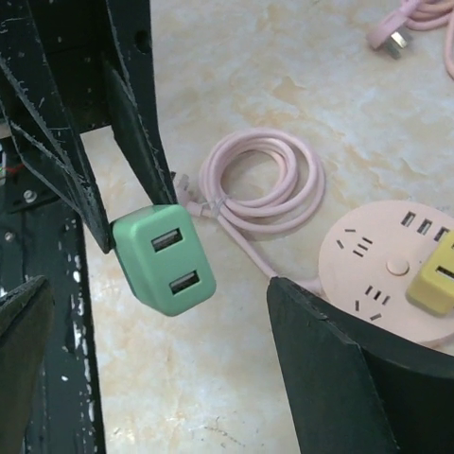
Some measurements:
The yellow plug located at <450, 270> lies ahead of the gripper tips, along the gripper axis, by 0.053 metres.
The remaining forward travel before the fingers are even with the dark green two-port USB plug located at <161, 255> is 0.011 metres.
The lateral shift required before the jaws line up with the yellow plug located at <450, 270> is 0.165 metres to the right.
